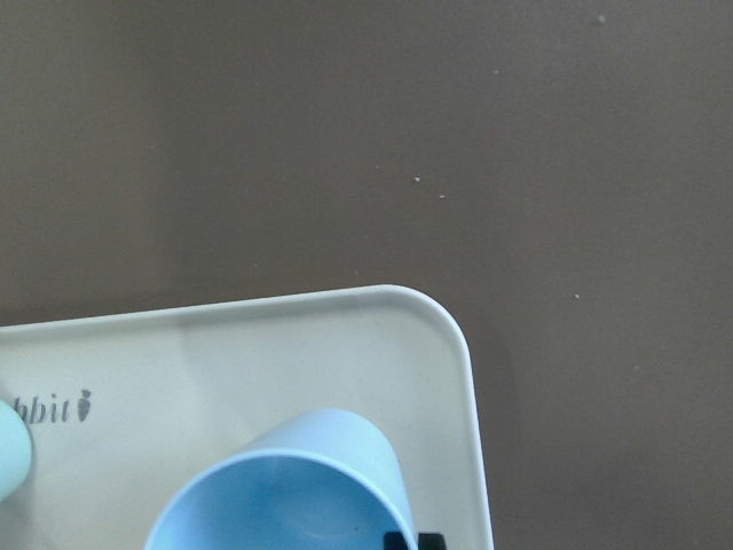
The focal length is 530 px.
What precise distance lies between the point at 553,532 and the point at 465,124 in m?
0.179

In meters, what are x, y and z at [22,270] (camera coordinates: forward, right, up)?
(0.271, -0.177, 0.001)

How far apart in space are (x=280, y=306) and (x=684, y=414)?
177 millimetres

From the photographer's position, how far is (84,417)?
269mm

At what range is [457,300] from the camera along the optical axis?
0.753 ft

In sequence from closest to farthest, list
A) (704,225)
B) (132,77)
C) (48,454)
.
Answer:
(704,225) < (132,77) < (48,454)

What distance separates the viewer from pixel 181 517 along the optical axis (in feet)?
0.628

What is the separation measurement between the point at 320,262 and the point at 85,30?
16.1cm

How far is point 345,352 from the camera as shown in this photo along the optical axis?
0.786 ft

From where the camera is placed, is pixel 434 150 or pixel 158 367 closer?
pixel 434 150

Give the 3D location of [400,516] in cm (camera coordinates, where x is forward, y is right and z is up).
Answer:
(17.1, 1.0, -7.8)

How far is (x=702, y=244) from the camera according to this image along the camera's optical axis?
209mm

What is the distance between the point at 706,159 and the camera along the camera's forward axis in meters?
0.207

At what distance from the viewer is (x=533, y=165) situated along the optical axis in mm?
219

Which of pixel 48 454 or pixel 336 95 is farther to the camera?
pixel 48 454

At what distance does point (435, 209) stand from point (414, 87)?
53 mm

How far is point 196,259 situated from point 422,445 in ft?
0.444

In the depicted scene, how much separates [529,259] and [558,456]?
0.085m

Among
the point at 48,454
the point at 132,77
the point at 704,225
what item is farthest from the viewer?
the point at 48,454

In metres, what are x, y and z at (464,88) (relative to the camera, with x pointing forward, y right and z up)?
(0.222, 0.040, 0.077)

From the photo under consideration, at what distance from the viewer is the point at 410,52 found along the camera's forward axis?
226 mm

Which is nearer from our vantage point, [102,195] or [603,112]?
[603,112]

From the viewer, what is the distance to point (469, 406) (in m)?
0.228
